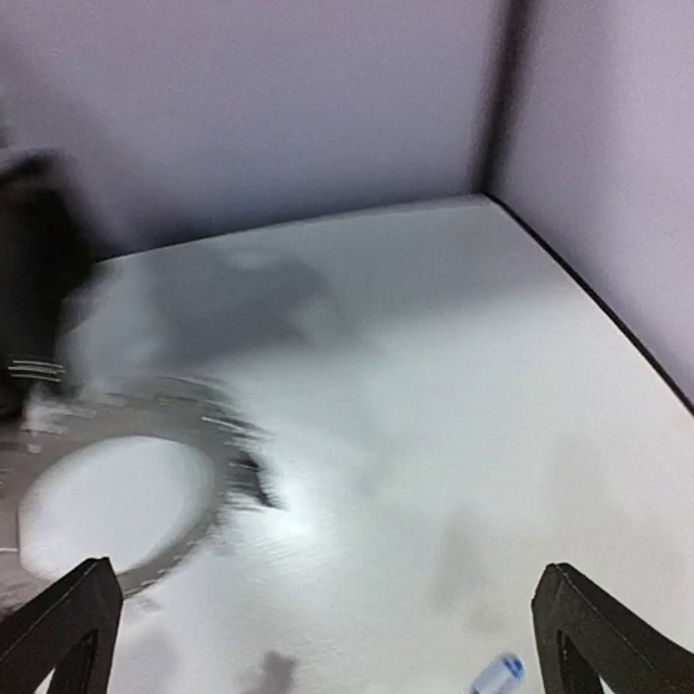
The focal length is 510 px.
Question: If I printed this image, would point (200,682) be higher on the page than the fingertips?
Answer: No.

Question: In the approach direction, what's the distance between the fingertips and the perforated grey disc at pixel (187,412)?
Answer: About 0.089 m.

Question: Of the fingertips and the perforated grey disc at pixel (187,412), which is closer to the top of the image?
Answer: The perforated grey disc at pixel (187,412) is closer to the top edge than the fingertips.

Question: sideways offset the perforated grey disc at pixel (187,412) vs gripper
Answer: Maybe 0.052 m left.

